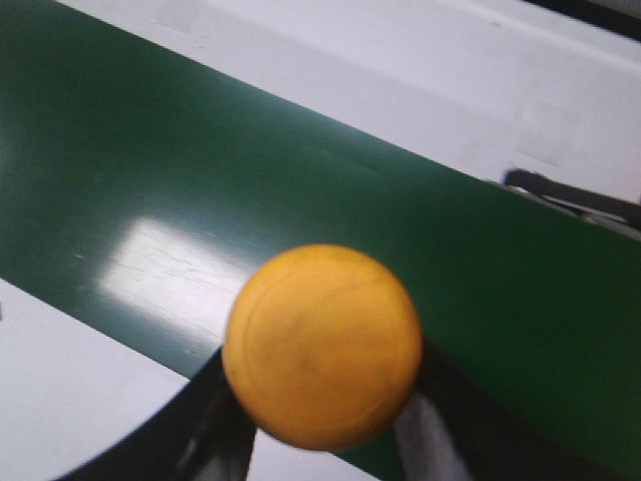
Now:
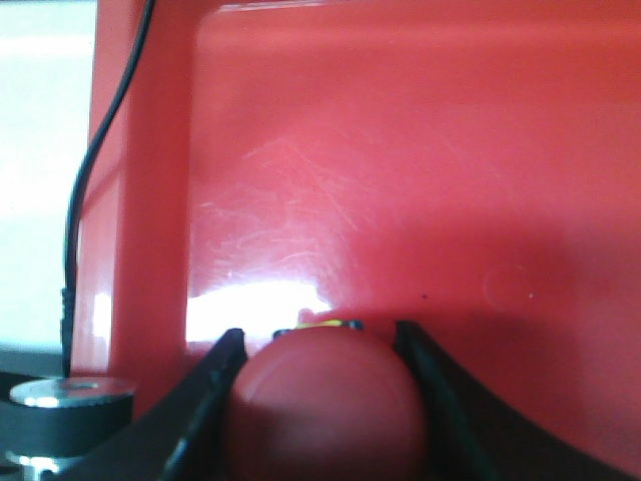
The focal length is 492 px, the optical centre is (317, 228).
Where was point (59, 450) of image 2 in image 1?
out of view
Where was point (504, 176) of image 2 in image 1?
out of view
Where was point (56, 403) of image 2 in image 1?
out of view
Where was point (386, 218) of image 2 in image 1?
out of view
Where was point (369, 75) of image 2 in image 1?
out of view
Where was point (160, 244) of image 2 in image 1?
out of view
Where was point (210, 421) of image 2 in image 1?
on the gripper
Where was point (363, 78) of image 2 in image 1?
out of view
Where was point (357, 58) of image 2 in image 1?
out of view
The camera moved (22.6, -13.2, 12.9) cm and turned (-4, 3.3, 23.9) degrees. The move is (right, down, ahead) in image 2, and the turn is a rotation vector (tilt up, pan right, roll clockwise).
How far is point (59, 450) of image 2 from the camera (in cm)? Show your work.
Match in image 1: out of view, so can't triangulate
Estimated depth ~ 10.9 cm
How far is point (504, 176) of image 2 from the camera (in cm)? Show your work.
Match in image 1: out of view, so can't triangulate
Estimated depth ~ 17.9 cm
